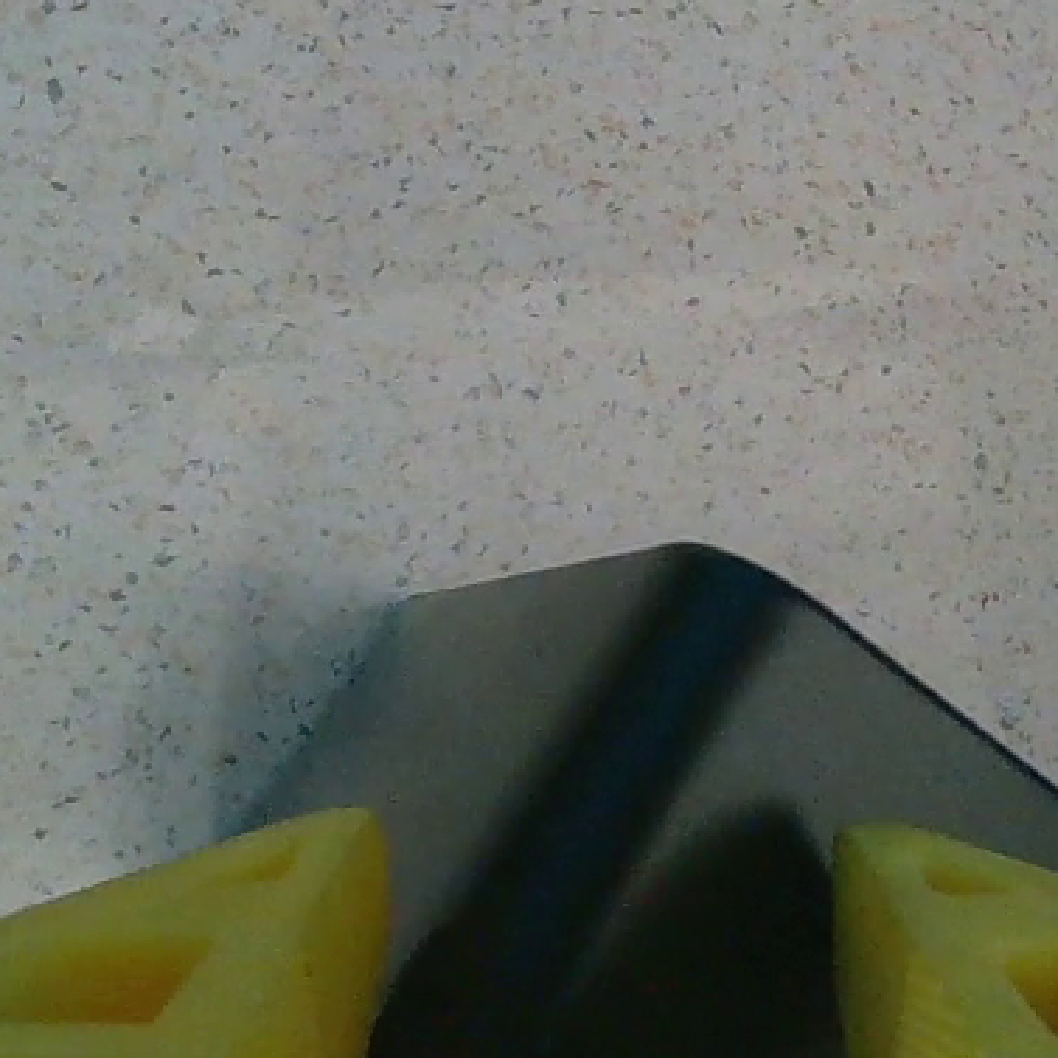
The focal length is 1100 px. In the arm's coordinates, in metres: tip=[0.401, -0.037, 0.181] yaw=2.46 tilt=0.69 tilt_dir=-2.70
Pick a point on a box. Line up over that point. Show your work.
Box: at (618, 702)
Spot straight below the gripper: (603, 877)
Gap right in the image ≈ 0.004 m
Gap up in the image ≈ 0.014 m
Image right, in the arm's axes = (cos(yaw), sin(yaw)) = (cos(2.46), sin(2.46)) = (-0.777, 0.630)
Image up, in the arm's axes = (-sin(yaw), cos(yaw)) = (-0.630, -0.777)
Move = gap right × image right + gap up × image up = 0.004 × (-0.777, 0.630) + 0.014 × (-0.630, -0.777) = (-0.012, -0.008) m
Target = tip + move = (0.401, -0.037) + (-0.012, -0.008) = (0.389, -0.045) m
Length of the move = √((-0.012)² + (-0.008)²) = 0.014 m
Lined up before the move (within 0.02 m)? 0.014 < 0.02, so yes
